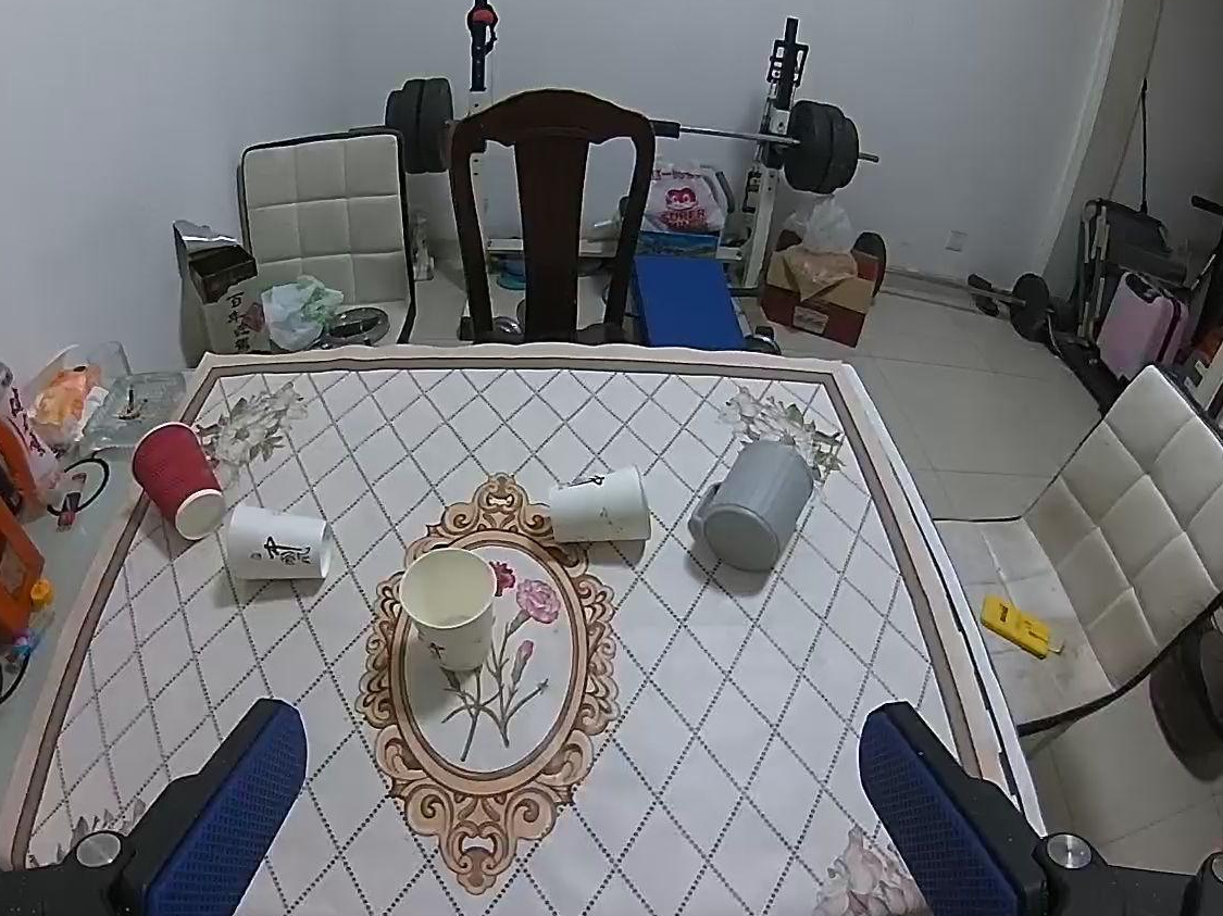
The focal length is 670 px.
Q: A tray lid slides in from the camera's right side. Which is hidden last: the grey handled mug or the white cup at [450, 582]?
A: the white cup
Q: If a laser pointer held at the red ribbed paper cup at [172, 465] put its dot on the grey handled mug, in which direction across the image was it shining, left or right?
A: right
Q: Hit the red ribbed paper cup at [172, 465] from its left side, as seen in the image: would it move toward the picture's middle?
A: yes
